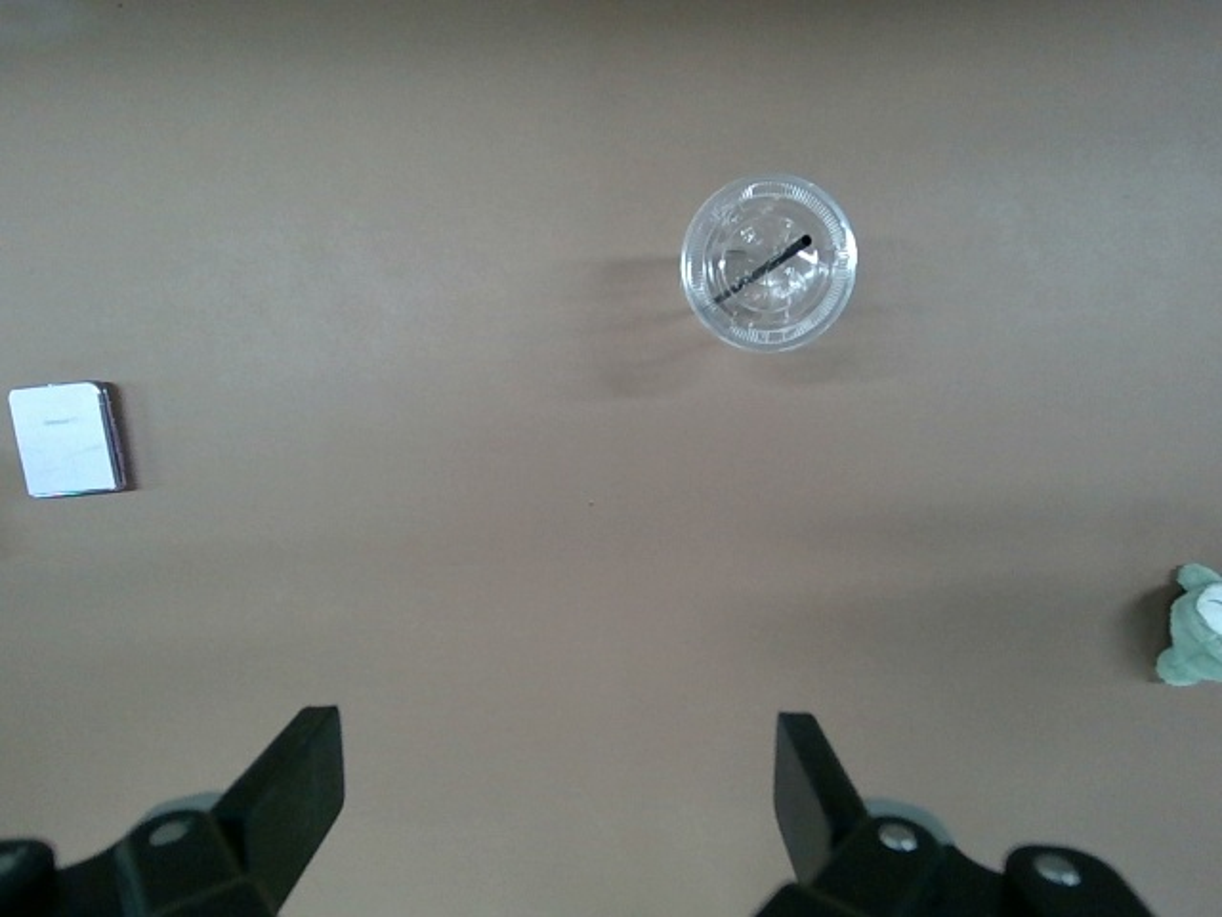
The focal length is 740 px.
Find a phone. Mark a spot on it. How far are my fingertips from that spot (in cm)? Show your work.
Where the fingertips would meet: pixel (567, 730), depth ≈ 16.4 cm
Phone: pixel (69, 442), depth ≈ 57.1 cm
Forward = object depth − fingertip depth = 57.1 − 16.4 = 40.7 cm
Right of the fingertips ≈ -41.5 cm
Down from the fingertips ≈ -7.5 cm
Distance = √(forward² + right² + down²) = √(40.7² + (-41.5)² + (-7.5)²) = 58.6 cm
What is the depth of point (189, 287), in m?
0.566
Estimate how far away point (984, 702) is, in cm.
58.0
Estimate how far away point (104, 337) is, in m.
0.573
